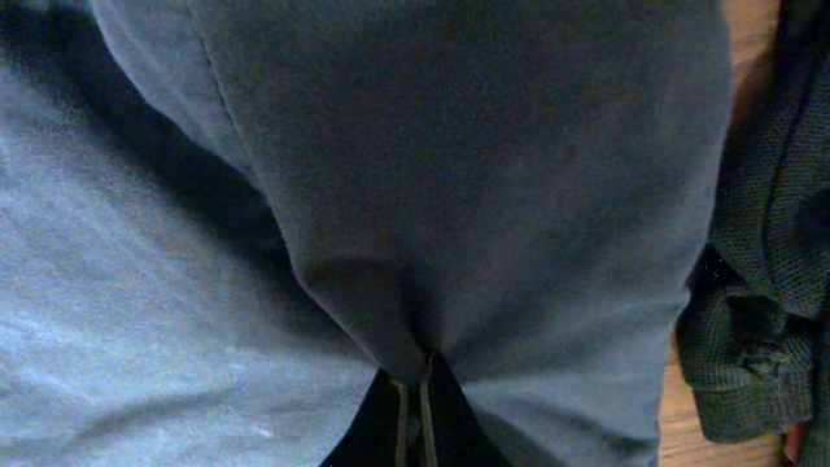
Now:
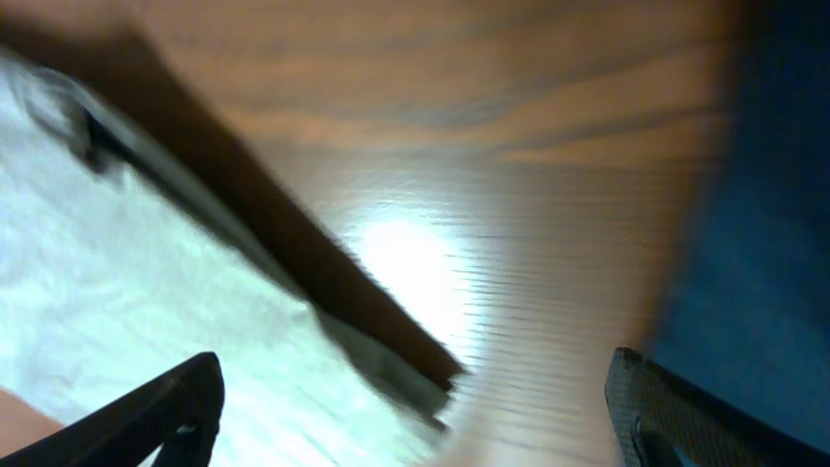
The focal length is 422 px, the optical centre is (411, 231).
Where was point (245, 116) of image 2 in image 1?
out of view
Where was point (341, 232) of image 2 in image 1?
out of view
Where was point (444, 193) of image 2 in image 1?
out of view
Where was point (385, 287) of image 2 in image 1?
out of view
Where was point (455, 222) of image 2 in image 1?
out of view
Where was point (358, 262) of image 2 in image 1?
out of view
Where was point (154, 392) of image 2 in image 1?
on the gripper
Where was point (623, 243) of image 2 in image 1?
out of view
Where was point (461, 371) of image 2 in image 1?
out of view
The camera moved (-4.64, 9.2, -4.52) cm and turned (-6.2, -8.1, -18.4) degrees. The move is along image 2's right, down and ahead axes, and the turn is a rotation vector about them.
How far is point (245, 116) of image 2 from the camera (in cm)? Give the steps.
Match in image 1: out of view, so can't triangulate
Depth ≈ 21.2 cm
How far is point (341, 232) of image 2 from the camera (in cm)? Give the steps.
Match in image 1: out of view, so can't triangulate
Depth ≈ 22.0 cm
